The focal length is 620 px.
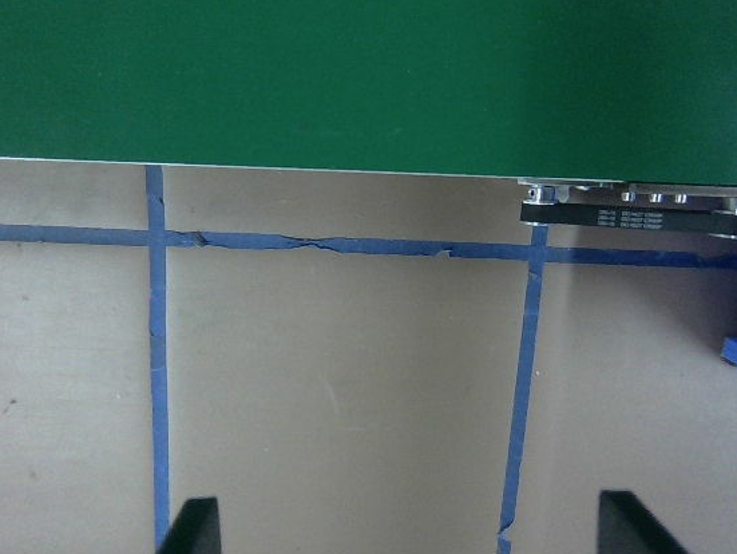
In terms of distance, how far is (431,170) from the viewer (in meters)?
0.31

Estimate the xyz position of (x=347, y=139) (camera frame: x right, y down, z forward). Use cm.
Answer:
(-1.1, -6.7, 30.6)

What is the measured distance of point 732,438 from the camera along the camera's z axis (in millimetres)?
436

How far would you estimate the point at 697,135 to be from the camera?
1.044 feet

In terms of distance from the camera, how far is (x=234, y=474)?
416 millimetres

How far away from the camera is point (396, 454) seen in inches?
16.57

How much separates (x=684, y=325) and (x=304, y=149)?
28.2cm

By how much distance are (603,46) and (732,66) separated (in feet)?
0.22

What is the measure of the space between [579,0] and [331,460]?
31.0 cm

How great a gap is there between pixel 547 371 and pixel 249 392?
0.649 ft

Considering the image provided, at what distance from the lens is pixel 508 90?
0.31 metres

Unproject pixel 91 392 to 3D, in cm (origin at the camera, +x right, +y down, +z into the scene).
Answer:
(-17.8, 7.5, 39.7)

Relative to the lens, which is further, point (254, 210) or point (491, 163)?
point (254, 210)

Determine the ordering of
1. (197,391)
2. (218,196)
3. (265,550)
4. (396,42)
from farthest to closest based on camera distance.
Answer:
(265,550), (197,391), (218,196), (396,42)

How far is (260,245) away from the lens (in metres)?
0.39

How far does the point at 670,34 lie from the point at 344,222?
20.0 centimetres

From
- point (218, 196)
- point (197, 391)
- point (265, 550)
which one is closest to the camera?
point (218, 196)

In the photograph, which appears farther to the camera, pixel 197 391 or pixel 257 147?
pixel 197 391

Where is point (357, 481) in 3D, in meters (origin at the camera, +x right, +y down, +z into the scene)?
(-0.007, 0.139, 0.423)

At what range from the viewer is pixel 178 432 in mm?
407

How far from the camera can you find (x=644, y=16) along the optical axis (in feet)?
1.00

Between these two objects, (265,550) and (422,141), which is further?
(265,550)

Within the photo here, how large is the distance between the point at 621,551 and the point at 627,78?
0.819ft
